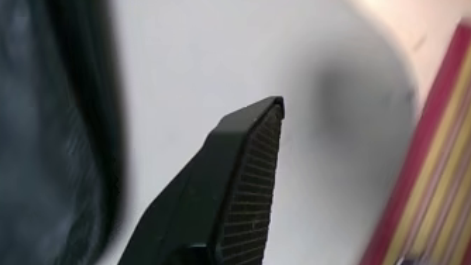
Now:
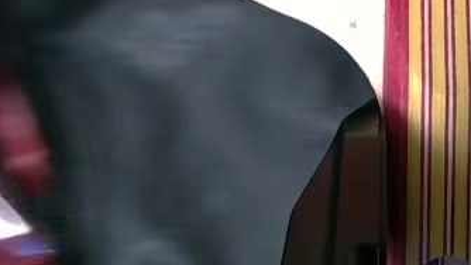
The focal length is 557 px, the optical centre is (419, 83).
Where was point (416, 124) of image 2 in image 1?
moved
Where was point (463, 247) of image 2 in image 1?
moved
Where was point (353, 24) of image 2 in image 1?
moved
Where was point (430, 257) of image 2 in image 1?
moved
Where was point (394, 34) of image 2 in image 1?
moved
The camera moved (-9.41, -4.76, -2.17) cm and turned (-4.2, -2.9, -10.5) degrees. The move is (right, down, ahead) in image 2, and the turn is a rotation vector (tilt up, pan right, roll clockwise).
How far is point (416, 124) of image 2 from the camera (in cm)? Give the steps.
Match in image 1: it moved, so can't triangulate
Depth by eye ≈ 11.8 cm
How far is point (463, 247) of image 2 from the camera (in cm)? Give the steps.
Match in image 1: it moved, so can't triangulate
Depth by eye ≈ 12.2 cm
